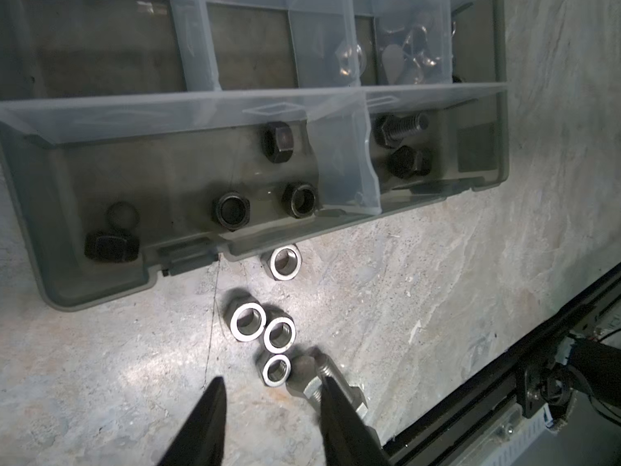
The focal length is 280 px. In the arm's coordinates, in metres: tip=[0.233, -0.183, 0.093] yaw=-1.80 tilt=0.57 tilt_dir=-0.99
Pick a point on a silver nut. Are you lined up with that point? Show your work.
Silver nut: at (244, 316)
Going straight down, the gripper lands at: (213, 308)
Gap right in the picture ≈ 0.020 m
Gap up in the picture ≈ -0.006 m
Picture right, in the arm's axes = (cos(yaw), sin(yaw)) = (cos(-1.80), sin(-1.80)) = (-0.227, -0.974)
Picture up, in the arm's axes = (-sin(yaw), cos(yaw)) = (0.974, -0.227)
Move = gap right × picture right + gap up × picture up = 0.020 × (-0.227, -0.974) + (-0.006) × (0.974, -0.227) = (-0.010, -0.018) m
New position = tip + move = (0.233, -0.183) + (-0.010, -0.018) = (0.223, -0.201) m
Distance to move = √((-0.010)² + (-0.018)²) = 0.021 m
Lined up (within 0.02 m)? 0.021 ≥ 0.02, so no
